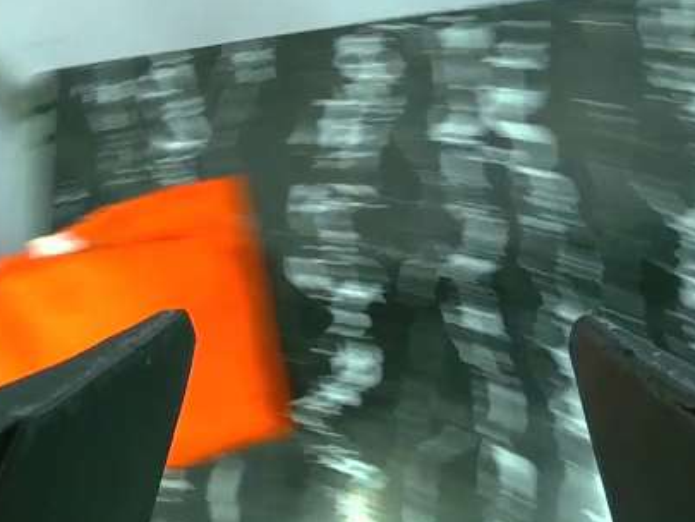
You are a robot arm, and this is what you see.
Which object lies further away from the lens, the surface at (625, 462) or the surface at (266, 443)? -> surface at (266, 443)
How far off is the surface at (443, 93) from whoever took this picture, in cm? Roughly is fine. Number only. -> 50
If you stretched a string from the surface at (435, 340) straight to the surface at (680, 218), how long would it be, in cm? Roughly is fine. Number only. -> 19
